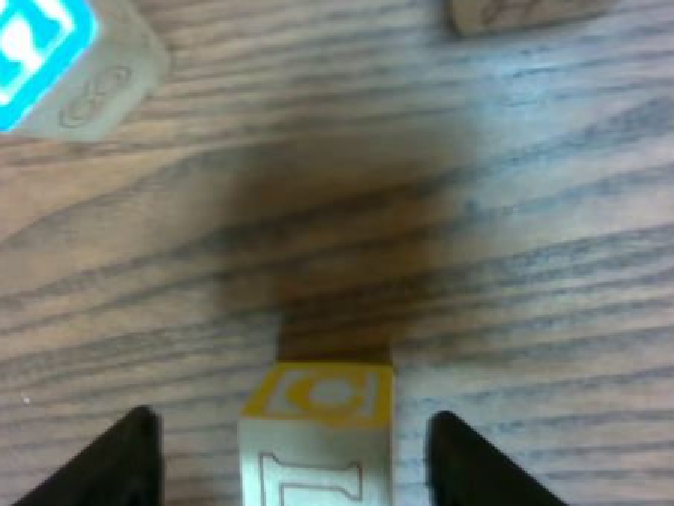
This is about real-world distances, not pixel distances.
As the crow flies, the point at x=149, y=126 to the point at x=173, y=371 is 6.4 centimeters.
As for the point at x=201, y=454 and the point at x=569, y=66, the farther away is the point at x=201, y=454.
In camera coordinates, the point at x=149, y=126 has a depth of 11.9 centimeters.
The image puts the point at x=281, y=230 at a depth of 11.8 centimeters.
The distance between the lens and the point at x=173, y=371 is 12.8 centimeters.
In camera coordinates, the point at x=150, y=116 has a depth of 11.8 centimeters.
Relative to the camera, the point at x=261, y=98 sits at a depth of 11.4 centimeters.
